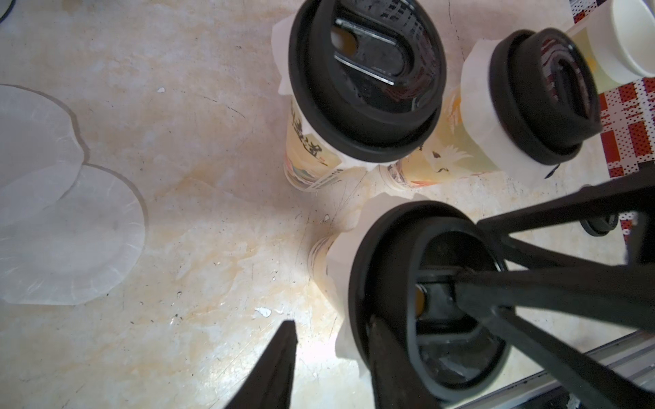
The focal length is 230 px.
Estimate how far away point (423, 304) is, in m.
0.099
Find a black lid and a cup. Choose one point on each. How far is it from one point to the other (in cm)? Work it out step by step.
Black lid: pixel (367, 86), depth ≈ 10.3 cm
Cup: pixel (522, 111), depth ≈ 14.0 cm
Gap in the image plane ≈ 10.0 cm
Depth gap = 14.0 − 10.3 = 3.7 cm
Straight-line distance = √(gap in the image plane² + depth gap²) = √(10.0² + 3.7²) = 10.7 cm
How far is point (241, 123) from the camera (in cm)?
26.7
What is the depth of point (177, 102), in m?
0.249
